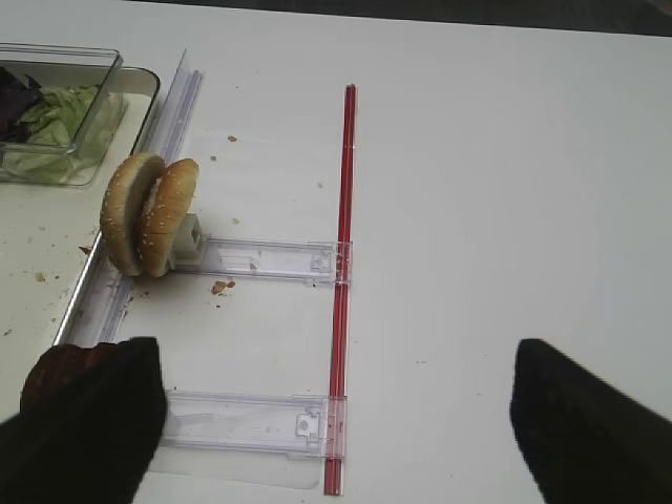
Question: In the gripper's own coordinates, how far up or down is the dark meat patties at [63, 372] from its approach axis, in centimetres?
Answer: It's 10.1 cm down.

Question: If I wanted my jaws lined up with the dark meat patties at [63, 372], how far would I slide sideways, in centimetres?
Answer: Best guess: 15.1 cm to the left.

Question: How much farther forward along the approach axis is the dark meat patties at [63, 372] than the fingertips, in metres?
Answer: Estimated 0.140 m.

